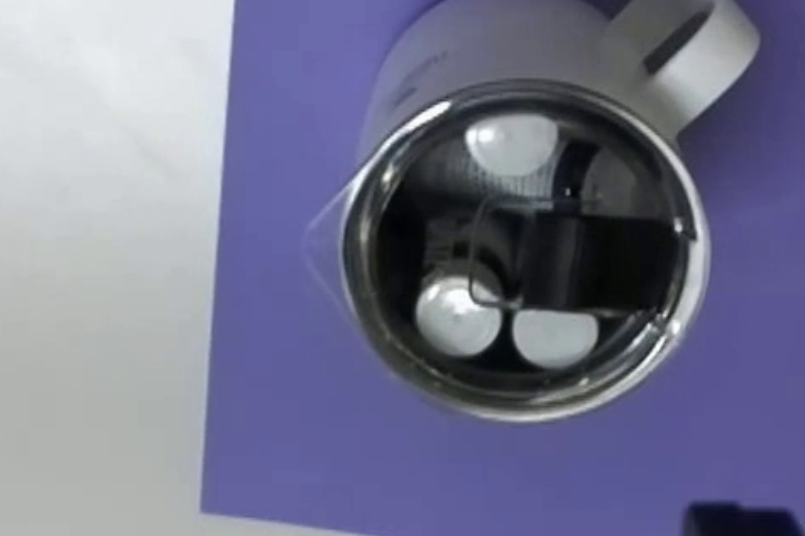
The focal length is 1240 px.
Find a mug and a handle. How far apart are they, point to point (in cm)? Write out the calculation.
Mug: at (535, 107), depth ≈ 26.7 cm
Handle: at (685, 60), depth ≈ 28.0 cm
Difference across the image ≈ 3.7 cm
Depth difference = 28.0 − 26.7 = 1.3 cm
Distance = √(difference across the image² + depth difference²) = √(3.7² + 1.3²) = 3.9 cm
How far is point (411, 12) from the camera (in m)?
0.348
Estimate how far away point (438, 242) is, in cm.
30.1
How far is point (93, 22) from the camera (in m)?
0.349
